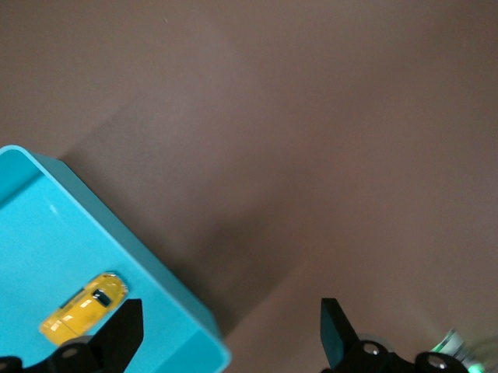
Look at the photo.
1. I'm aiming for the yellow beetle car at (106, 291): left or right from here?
Left
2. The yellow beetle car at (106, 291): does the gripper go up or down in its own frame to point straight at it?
Down
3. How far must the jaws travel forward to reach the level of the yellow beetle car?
Approximately 21 cm
